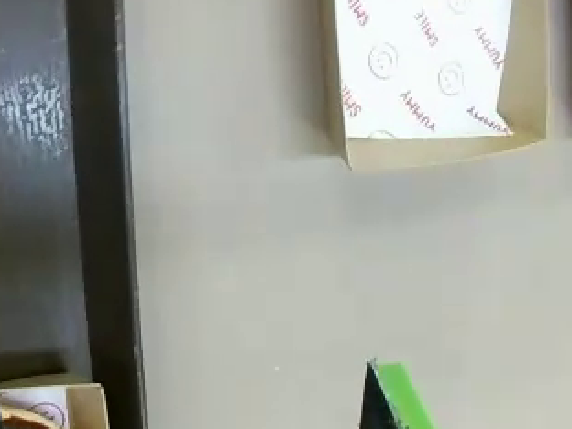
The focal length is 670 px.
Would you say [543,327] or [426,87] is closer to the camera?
[426,87]

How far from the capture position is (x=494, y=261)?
38.4cm

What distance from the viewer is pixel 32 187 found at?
0.26 m

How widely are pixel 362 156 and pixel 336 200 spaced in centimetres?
2.7

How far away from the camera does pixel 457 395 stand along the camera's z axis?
1.299 feet

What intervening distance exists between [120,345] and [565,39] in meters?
0.31

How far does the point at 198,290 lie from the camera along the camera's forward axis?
30.3 centimetres

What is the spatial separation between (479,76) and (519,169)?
6.4 centimetres

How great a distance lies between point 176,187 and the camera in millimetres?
287

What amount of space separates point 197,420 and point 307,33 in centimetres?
19.4

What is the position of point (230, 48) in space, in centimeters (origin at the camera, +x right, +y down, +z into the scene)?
(-2.4, -7.3, 28.5)

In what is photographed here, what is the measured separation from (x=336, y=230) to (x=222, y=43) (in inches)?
4.24

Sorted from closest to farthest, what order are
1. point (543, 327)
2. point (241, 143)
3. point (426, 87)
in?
point (241, 143) → point (426, 87) → point (543, 327)

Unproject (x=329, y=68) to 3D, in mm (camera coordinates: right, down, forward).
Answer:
(21, -66, 299)

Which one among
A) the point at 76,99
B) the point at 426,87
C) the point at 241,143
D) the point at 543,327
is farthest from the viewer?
the point at 543,327

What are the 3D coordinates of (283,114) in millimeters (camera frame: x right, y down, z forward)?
(-1, -46, 303)

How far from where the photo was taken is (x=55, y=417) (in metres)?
0.25

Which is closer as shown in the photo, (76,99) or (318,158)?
(76,99)

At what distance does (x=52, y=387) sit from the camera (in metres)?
0.25

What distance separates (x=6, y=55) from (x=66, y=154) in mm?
48

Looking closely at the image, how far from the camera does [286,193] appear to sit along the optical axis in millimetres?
312

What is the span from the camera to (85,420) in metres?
0.26
